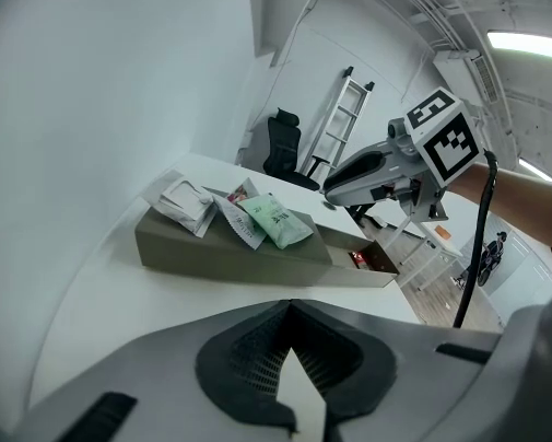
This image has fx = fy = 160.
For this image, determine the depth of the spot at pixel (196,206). 18 cm.
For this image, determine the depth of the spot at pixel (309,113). 188 cm.
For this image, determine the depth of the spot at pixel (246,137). 177 cm.
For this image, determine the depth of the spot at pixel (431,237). 129 cm.
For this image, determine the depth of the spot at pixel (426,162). 12 cm.
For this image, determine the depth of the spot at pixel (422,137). 11 cm.
